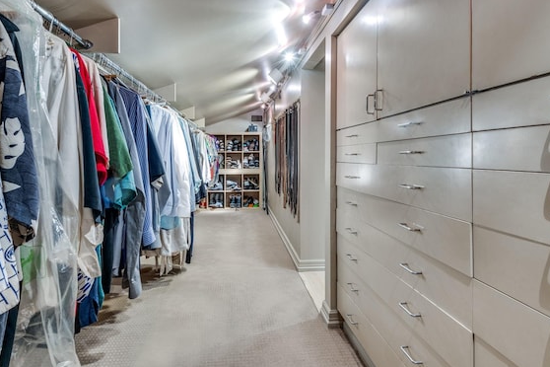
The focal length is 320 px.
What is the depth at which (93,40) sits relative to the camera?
167 cm

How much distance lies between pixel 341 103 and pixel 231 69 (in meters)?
1.63

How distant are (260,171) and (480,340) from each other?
23.9ft

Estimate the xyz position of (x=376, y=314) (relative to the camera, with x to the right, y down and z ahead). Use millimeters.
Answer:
(498, 642, 1574)

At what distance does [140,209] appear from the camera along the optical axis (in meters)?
1.68

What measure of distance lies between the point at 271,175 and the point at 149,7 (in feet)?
16.4

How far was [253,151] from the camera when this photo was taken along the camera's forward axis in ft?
26.4

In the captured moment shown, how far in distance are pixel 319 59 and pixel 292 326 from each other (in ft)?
7.39

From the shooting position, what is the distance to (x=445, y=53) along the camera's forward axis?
1016 mm

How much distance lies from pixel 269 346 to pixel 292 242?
1.97 meters

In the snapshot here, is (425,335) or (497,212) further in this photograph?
(425,335)

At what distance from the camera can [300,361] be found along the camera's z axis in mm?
1804

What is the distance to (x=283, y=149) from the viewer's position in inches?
182

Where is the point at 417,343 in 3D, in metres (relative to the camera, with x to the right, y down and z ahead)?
(0.54, 0.61, 1.21)

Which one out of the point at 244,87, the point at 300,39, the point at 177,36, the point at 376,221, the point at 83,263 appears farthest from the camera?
the point at 244,87

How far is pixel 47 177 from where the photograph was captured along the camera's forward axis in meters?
0.92

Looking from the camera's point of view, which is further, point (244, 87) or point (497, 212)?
point (244, 87)

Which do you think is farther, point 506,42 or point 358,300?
point 358,300

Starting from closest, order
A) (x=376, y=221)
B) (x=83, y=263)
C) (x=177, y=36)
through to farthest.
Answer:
(x=83, y=263)
(x=376, y=221)
(x=177, y=36)

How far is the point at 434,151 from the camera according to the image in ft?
3.60

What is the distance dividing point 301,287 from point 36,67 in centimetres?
254

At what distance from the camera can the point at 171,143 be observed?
7.64 ft

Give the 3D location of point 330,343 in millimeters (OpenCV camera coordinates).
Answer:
(346, 990, 1987)
